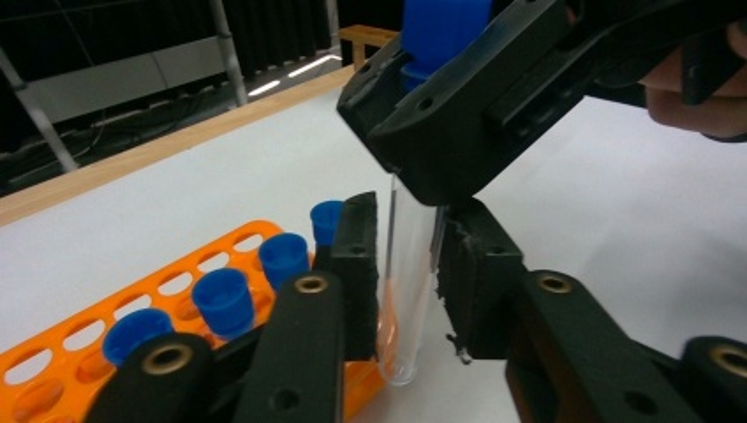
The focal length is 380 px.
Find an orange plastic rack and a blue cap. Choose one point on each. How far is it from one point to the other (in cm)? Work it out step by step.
Orange plastic rack: at (55, 369), depth ≈ 16.9 cm
Blue cap: at (221, 298), depth ≈ 11.2 cm
Gap across the image ≈ 10.7 cm
Depth gap = 16.9 − 11.2 = 5.7 cm
Straight-line distance = √(gap across the image² + depth gap²) = √(10.7² + 5.7²) = 12.1 cm
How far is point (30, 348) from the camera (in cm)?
17.8
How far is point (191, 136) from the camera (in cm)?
48.8
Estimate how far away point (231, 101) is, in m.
2.066
